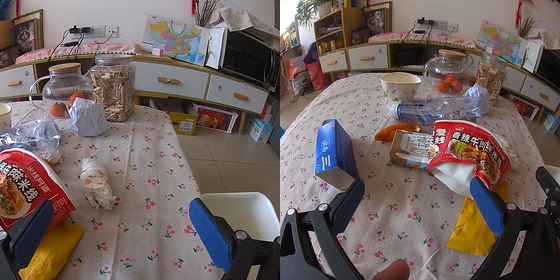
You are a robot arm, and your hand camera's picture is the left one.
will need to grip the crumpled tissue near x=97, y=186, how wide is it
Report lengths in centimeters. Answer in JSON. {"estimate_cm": 3}
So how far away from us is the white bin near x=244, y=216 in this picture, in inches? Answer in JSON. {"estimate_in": 12}
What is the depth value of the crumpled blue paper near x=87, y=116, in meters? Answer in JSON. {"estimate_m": 0.30}
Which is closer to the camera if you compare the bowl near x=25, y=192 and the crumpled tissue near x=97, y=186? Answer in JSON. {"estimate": "bowl"}
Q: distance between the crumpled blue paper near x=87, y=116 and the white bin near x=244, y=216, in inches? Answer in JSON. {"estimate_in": 17}
